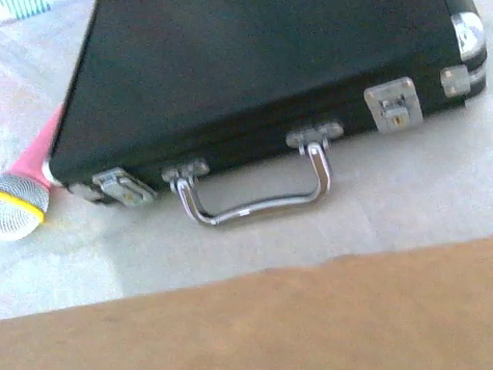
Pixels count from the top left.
> If the microphone were moved across to the opposite side of the gripper, which way would it go in the image, right or left?
right
> If the microphone were pushed to the left in the image, would it end up nearer the photo's centre?
no
